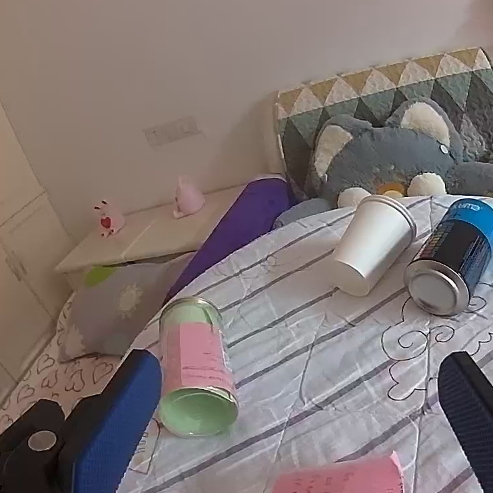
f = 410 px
Comparing the grey plush toy and the blue-black can, the more distant object is the grey plush toy.
The longest visible dimension of the white paper cup at (380,232) is 4 in.
The depth of the white paper cup at (380,232) is 17 in.
